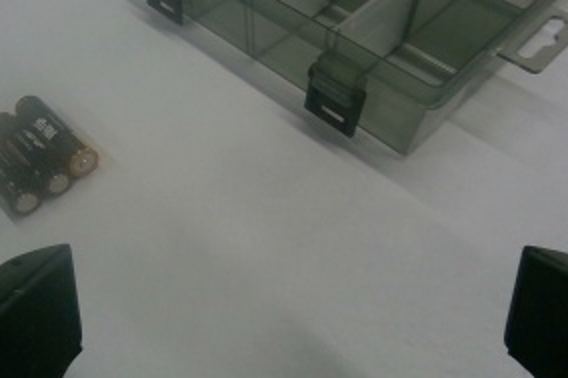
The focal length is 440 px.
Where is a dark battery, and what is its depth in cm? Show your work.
Position in the image: (13, 135)
Edge pixels: (20, 162), (43, 140)
Span in the image = √((43 − 20)² + (162 − 140)²) = 32 px
Physical span ≈ 1.4 cm
Depth = focal length × physical span ÷ span in the image = 440 × 1.4 ÷ 32 = 19.2 cm
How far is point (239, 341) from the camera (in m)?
0.158
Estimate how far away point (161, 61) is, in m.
0.231
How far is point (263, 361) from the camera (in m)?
0.155
